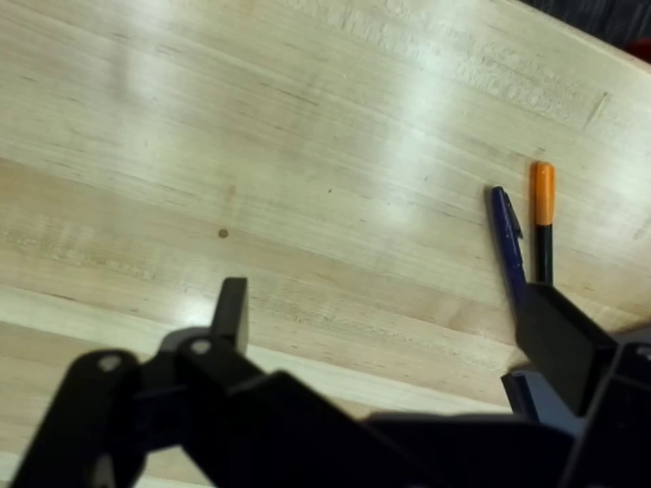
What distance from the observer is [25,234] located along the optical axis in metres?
0.285

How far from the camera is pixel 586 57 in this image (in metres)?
0.313

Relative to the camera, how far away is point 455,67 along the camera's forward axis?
0.979 ft

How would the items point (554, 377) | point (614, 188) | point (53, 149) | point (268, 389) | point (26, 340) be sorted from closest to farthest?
point (268, 389)
point (554, 377)
point (53, 149)
point (26, 340)
point (614, 188)

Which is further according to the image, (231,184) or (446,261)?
(446,261)

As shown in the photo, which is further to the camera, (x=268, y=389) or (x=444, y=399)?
(x=444, y=399)

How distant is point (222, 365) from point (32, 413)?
30.0 centimetres

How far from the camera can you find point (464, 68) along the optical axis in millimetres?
299

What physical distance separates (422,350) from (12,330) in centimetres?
27.8

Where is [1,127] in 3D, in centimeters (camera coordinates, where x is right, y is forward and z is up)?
(-17.7, 26.2, 6.4)

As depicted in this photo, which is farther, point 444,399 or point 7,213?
point 444,399

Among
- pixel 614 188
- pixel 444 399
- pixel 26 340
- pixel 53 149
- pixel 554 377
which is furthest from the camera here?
pixel 444 399

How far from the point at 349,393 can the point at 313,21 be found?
0.254m

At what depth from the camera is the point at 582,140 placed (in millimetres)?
333

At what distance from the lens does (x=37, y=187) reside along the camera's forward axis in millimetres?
277

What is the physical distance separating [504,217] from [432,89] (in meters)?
0.097

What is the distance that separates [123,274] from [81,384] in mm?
225

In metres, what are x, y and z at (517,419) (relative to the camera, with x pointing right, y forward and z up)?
(0.037, 0.098, -0.034)

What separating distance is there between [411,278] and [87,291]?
21.2cm

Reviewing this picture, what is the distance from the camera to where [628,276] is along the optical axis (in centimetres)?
37.9

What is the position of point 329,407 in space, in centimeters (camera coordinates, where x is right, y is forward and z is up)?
(0.1, 8.8, -2.9)

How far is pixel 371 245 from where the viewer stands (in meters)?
0.330

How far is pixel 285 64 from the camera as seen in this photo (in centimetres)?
27.9
